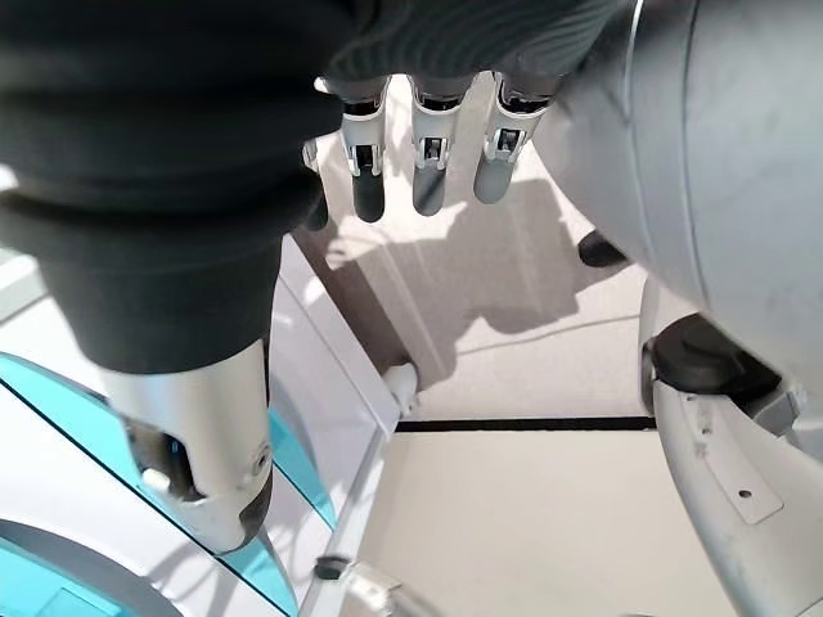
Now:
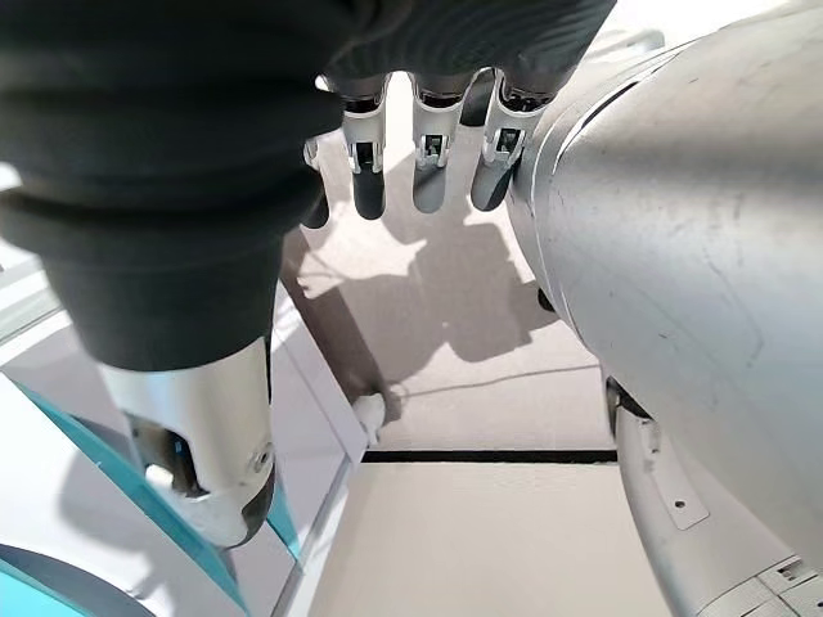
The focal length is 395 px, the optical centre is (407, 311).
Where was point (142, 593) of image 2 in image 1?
[177, 567]
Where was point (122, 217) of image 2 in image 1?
on the gripper
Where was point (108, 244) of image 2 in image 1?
on the gripper
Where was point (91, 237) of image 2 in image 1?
on the gripper
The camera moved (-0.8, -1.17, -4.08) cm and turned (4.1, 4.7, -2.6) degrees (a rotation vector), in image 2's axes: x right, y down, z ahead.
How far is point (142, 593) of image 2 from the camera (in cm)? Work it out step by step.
Same point in image 1: (177, 567)
Lens distortion: small
Without the rotation = (177, 567) rotated by (-4.1, -4.7, 2.6) degrees = (104, 613)
Parallax in x = 104 - 142 = -38 px
Pixels from centre = 104 - 407 = -303 px
Depth = (focal length * move right - pixels from centre * move ahead) / parallax = (395 * (-0.8) - (-303) * (-4.08)) / (-38) = (-316 - 1236.24) / (-38) = -1552.24 / (-38) = 40.8 cm
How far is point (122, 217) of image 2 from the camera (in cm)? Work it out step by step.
Same point in image 1: it moves with the camera, so can't triangulate
Depth by eye ~ 4.6 cm
